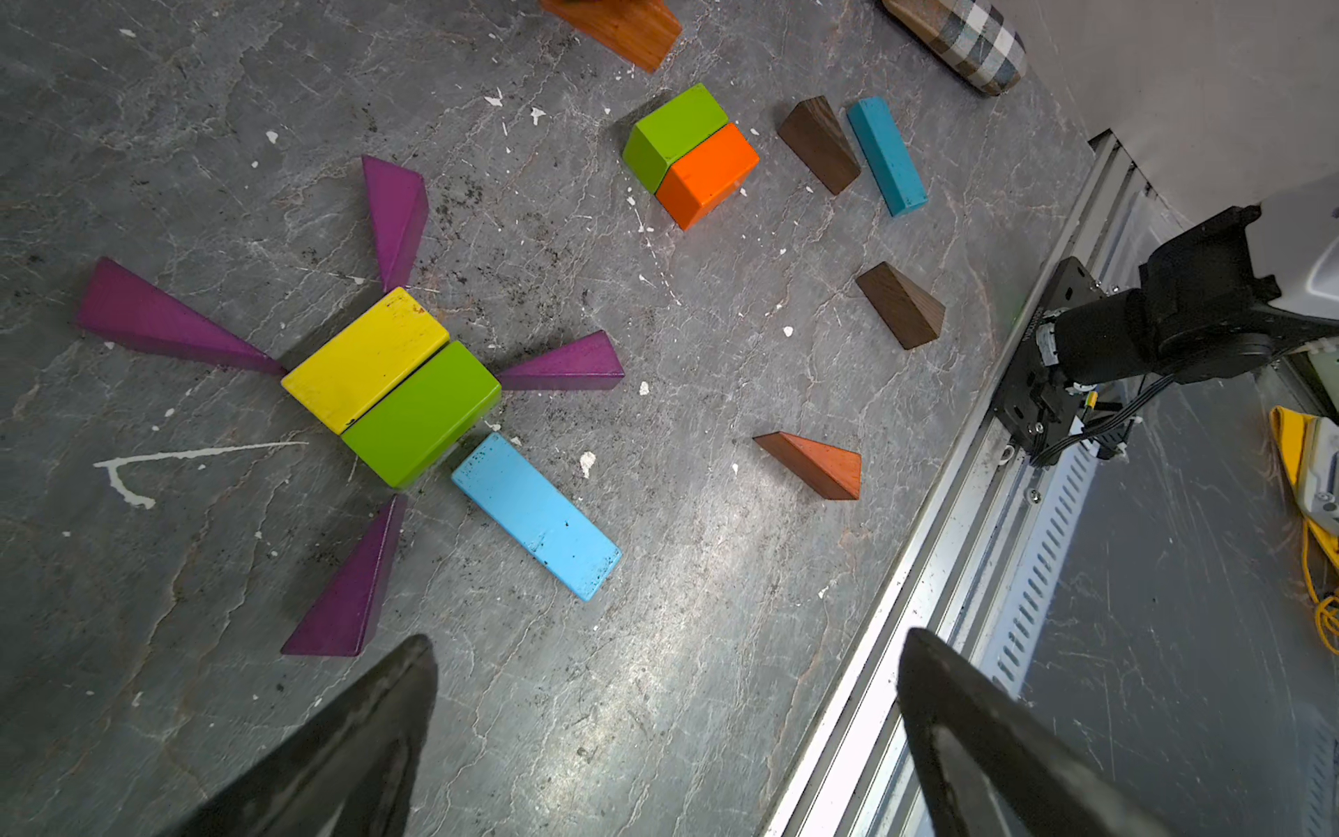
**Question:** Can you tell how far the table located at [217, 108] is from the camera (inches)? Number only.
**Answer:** 8.7

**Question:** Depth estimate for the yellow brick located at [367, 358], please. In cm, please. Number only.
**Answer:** 19.8

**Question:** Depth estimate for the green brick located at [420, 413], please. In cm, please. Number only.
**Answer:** 20.1

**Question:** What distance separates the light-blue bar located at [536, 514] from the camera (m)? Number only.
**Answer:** 0.224

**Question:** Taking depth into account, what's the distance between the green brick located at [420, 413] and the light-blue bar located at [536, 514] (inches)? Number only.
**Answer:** 2.6

